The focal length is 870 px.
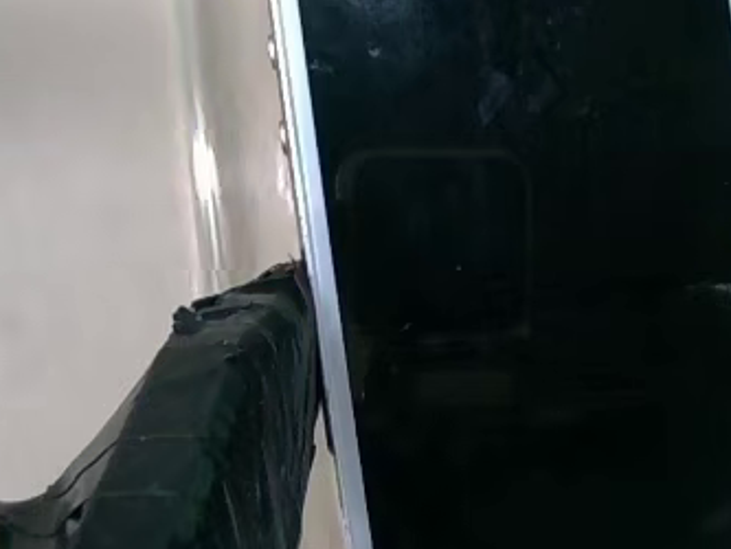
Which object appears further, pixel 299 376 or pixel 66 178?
pixel 66 178

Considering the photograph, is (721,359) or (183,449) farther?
(721,359)

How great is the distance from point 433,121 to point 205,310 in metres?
0.03

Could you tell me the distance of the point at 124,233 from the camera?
0.416 ft

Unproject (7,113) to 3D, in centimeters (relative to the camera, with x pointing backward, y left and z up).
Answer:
(-12.7, 5.0, 2.3)

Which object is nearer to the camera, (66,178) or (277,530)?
(277,530)

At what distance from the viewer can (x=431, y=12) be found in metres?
0.10

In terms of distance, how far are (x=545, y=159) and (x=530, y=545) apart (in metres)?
0.04

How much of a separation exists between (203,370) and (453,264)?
3.3cm

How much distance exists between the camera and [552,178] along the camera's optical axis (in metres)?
0.10

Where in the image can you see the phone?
(525, 255)

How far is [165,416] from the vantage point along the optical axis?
6.8cm

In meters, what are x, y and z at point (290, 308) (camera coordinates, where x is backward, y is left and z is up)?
(-0.092, 0.008, -0.003)

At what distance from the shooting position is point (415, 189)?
95mm

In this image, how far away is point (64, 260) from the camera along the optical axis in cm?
12.6

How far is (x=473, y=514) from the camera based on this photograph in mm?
95

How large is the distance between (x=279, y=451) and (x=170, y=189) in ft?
0.20

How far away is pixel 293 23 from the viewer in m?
0.10
